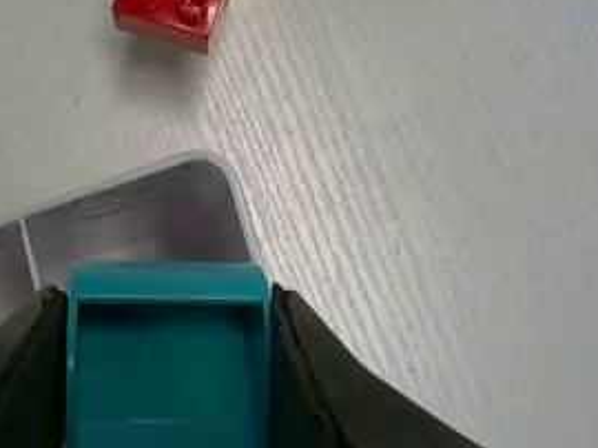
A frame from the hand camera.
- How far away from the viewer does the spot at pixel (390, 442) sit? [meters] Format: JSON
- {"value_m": 0.086}
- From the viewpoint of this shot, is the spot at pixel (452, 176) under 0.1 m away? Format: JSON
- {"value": false}
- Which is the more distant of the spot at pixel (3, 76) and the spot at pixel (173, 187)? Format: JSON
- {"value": "spot at pixel (3, 76)"}
